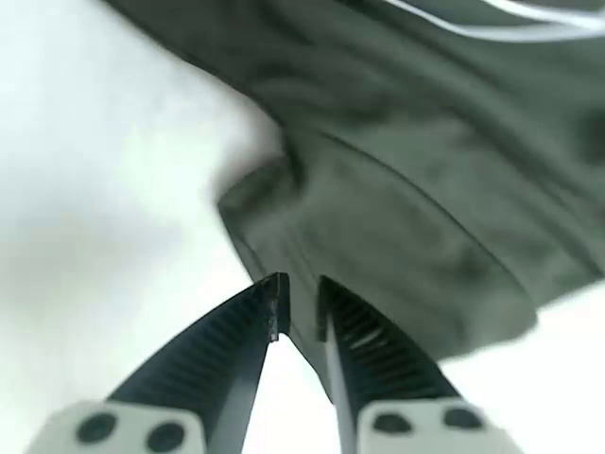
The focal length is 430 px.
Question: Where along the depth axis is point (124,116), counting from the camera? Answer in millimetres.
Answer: It's 164 mm away.

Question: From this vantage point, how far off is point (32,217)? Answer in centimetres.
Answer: It's roughly 17.0 cm from the lens.

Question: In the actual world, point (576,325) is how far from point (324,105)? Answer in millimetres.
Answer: Around 146 mm, point to point.

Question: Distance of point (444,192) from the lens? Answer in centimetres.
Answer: About 17.3 cm from the camera.

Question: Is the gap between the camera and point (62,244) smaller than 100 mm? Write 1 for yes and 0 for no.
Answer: 0

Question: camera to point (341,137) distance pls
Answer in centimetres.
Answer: 16.7 cm, roughly.

